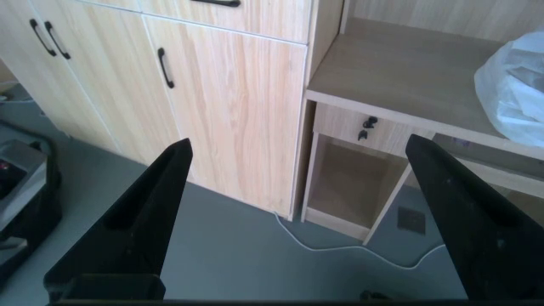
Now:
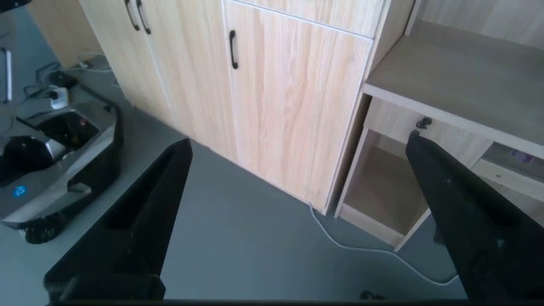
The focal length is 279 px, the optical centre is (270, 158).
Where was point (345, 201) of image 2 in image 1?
[309, 205]
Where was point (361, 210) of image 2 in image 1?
[326, 211]
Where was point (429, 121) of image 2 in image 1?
[375, 121]
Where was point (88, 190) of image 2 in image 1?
[24, 243]
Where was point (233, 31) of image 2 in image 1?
[161, 49]
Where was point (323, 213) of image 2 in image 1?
[289, 220]
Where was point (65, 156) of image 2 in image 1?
out of view
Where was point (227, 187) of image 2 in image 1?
[186, 209]
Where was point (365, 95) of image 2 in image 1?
[309, 101]
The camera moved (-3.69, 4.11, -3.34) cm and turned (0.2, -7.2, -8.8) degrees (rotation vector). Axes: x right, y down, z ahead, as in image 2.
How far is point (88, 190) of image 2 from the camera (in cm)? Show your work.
Same point in image 1: (24, 243)
Lens distortion: small
Without the rotation = (24, 243) rotated by (-0.2, 7.2, 8.8) degrees = (71, 203)
Shift in x = 71 - 88 = -17 px
Pixels from centre = 71 - 270 = -199 px
Depth = (focal length · move right - pixels from centre · move ahead) / shift = (279 · (-3.69) - (-199) · (-3.34)) / (-17) = (-1029.51 - 664.66) / (-17) = -1694.17 / (-17) = 99.7 cm
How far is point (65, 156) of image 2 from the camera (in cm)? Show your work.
Same point in image 1: out of view, so can't triangulate
Estimated depth ≈ 99.0 cm
